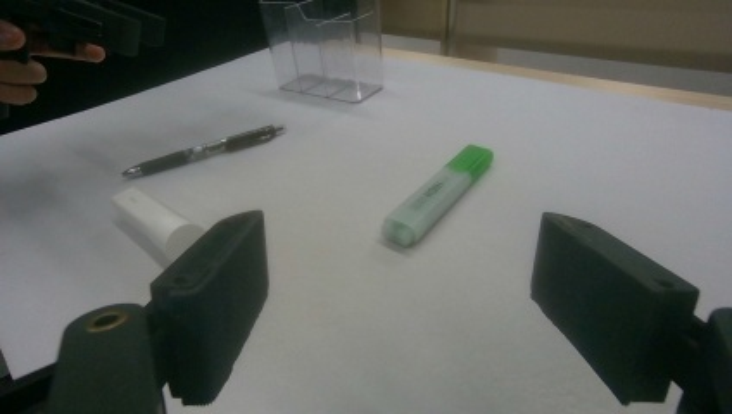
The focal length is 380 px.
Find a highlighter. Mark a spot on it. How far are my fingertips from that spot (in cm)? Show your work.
Where the fingertips would meet: pixel (395, 229), depth ≈ 11.2 cm
Highlighter: pixel (441, 195), depth ≈ 25.0 cm
Forward = object depth - fingertip depth = 25.0 - 11.2 = 13.8 cm
Right of the fingertips ≈ 4.1 cm
Down from the fingertips ≈ -1.4 cm
Total distance = √(forward² + right² + down²) = √(13.8² + 4.1² + (-1.4)²) = 14.5 cm
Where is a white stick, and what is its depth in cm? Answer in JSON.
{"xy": [156, 225], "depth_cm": 23.6}
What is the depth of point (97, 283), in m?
0.23
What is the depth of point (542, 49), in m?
1.58
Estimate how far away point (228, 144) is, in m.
0.35
